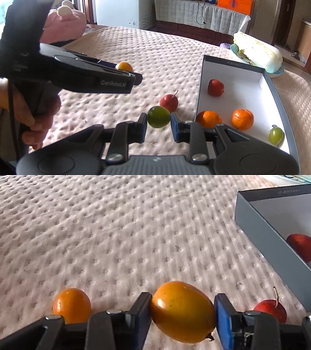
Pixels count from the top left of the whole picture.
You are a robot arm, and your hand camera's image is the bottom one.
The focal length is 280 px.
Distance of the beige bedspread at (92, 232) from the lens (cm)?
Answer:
32.0 centimeters
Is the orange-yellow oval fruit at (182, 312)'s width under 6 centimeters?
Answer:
yes
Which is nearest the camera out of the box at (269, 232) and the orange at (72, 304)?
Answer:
the orange
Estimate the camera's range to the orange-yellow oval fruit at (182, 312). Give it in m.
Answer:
0.130 meters
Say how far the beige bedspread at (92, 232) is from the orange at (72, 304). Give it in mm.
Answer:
135 millimeters
